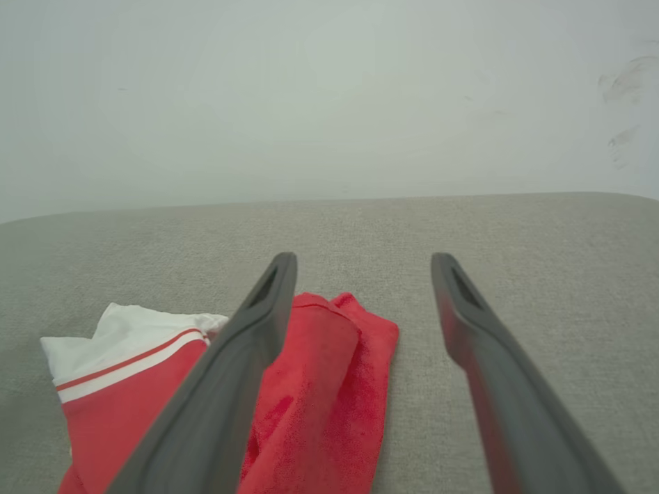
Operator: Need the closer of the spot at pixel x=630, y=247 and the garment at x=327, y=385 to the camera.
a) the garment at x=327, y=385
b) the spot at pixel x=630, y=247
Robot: a)
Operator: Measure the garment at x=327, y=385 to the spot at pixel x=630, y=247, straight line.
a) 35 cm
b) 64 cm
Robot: a)
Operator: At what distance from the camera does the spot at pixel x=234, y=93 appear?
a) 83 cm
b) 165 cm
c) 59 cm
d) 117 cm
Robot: c)
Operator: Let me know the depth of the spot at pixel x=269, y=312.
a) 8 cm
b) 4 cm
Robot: a)
